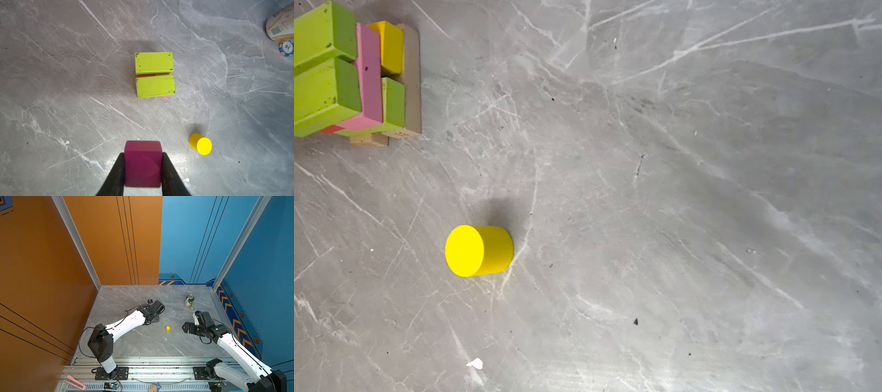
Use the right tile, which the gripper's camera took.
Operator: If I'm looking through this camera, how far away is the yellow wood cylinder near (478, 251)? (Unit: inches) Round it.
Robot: 8 inches
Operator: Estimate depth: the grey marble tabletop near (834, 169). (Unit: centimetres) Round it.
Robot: 18 centimetres
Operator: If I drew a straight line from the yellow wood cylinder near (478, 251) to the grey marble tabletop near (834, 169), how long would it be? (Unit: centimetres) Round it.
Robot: 20 centimetres
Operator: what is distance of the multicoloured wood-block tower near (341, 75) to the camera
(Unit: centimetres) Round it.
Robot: 22 centimetres
